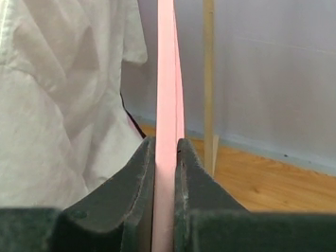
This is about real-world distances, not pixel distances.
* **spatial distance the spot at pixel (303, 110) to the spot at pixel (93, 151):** 40 cm
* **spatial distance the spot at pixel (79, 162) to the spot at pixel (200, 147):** 37 cm
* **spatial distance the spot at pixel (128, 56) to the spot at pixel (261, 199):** 35 cm
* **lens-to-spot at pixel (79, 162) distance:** 46 cm
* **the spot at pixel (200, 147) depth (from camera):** 79 cm
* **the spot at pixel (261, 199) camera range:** 66 cm
